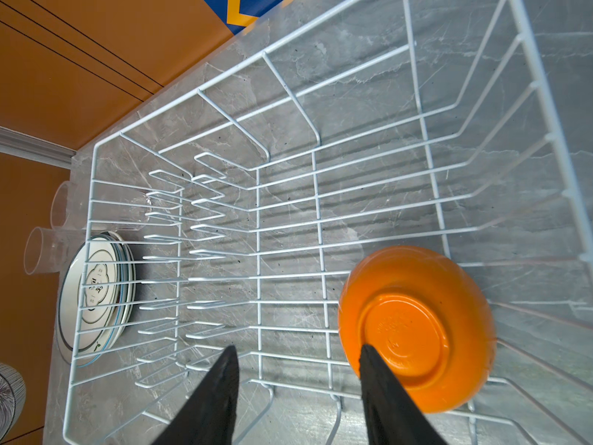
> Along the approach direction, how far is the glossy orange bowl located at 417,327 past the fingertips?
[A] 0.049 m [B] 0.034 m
A
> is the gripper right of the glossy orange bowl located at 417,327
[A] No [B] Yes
A
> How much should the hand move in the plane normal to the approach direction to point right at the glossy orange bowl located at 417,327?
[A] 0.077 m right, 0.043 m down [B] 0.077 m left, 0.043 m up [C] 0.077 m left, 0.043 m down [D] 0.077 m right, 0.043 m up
A
